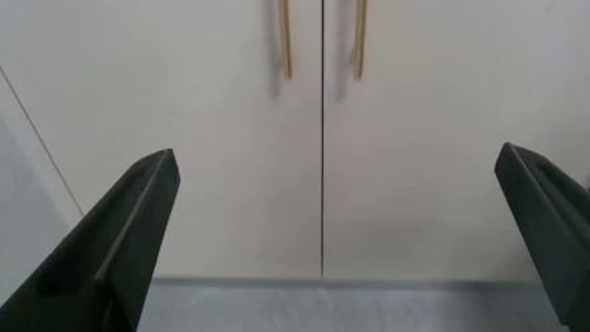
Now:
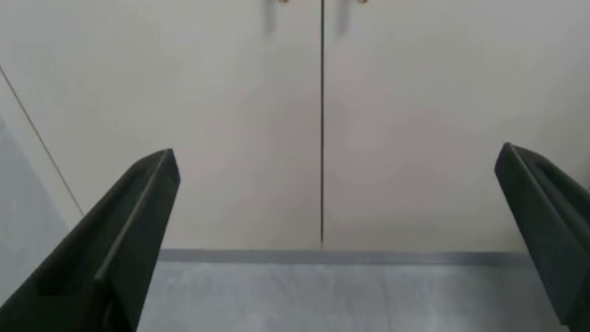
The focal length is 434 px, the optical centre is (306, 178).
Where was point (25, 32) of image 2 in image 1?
[57, 97]
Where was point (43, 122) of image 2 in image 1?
[68, 170]
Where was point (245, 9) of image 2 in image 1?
[254, 80]
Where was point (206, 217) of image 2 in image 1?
[214, 250]
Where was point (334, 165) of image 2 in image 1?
[333, 206]
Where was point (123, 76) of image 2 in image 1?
[143, 133]
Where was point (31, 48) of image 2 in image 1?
[61, 110]
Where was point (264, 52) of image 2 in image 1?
[270, 114]
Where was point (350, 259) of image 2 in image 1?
[349, 284]
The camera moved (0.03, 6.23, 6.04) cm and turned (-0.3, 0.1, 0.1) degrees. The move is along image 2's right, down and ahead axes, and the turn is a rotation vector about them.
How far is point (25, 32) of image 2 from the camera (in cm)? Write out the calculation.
Match in image 1: (57, 97)
Lens distortion: small
Corrected for the turn = (57, 97) rotated by (0.3, -0.1, -0.1) degrees = (56, 95)
Disparity in y = 95 - 32 = 63 px
Pixels from centre = 95 - 178 = -83 px
Depth = (focal length * move down - pixels from centre * move ahead) / disparity = (434 * 6.23 - (-83) * 6.04) / 63 = (2703.82 - (-501.32)) / 63 = 3205.14 / 63 = 50.9 cm
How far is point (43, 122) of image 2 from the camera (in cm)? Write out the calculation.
Match in image 1: (68, 170)
Lens distortion: small
Corrected for the turn = (68, 170) rotated by (0.3, -0.1, -0.1) degrees = (67, 168)
Disparity in y = 168 - 122 = 46 px
Pixels from centre = 168 - 178 = -10 px
Depth = (focal length * move down - pixels from centre * move ahead) / disparity = (434 * 6.23 - (-10) * 6.04) / 46 = (2703.82 - (-60.4)) / 46 = 2764.22 / 46 = 60.1 cm
